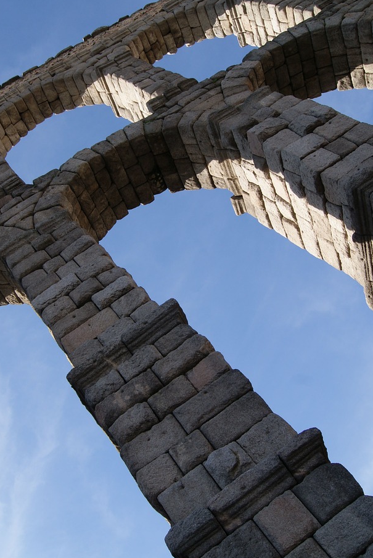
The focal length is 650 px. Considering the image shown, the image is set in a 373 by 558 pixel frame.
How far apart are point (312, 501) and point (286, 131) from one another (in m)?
4.14

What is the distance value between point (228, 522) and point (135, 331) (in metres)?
2.07

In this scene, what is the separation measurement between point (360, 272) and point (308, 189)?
99cm

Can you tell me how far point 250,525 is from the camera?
14.9ft

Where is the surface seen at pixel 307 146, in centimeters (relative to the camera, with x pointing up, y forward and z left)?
(137, 679, -126)

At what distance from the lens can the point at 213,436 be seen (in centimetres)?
513

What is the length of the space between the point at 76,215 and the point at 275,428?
4538mm

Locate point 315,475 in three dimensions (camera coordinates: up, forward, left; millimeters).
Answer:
(-1381, 4656, -911)

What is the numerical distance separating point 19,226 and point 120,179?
1.59 metres

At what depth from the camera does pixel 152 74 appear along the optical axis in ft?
34.9

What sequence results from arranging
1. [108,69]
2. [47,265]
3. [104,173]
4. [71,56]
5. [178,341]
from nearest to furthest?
[178,341] → [47,265] → [104,173] → [108,69] → [71,56]

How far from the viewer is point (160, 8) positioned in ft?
47.0

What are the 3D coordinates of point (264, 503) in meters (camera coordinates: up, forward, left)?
(-1.57, 4.60, -0.54)

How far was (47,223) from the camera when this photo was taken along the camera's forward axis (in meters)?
7.97

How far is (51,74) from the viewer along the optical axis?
13.0 meters

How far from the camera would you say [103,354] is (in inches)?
238

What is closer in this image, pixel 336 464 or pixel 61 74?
pixel 336 464

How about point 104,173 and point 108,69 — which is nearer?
point 104,173

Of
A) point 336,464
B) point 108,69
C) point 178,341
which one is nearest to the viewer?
point 336,464

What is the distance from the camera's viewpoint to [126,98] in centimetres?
1113

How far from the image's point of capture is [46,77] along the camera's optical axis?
13.0m

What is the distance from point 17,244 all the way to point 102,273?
4.77 ft

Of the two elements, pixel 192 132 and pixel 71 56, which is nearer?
pixel 192 132
